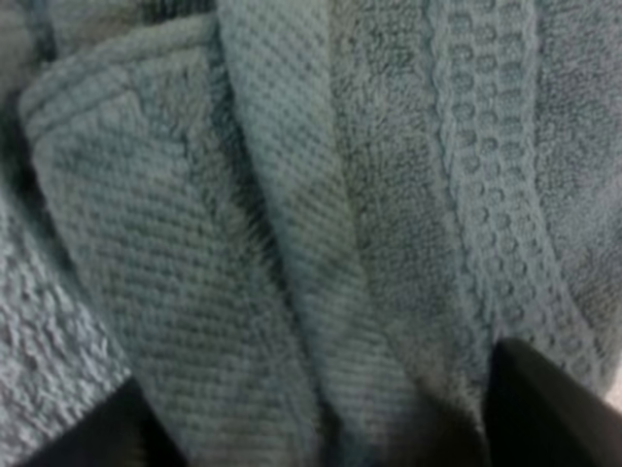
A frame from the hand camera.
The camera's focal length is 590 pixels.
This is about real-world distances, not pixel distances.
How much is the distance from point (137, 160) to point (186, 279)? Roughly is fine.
2 centimetres
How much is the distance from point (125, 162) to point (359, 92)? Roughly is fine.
4 centimetres
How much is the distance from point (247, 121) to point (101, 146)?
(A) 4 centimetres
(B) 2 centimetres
(B)
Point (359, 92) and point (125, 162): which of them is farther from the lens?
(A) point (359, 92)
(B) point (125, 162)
(A)
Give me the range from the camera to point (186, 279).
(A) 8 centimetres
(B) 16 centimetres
(A)
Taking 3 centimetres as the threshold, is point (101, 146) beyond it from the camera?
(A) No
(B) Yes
(B)
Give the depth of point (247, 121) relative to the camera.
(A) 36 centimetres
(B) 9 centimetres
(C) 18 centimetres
(B)
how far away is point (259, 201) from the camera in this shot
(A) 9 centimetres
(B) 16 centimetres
(A)
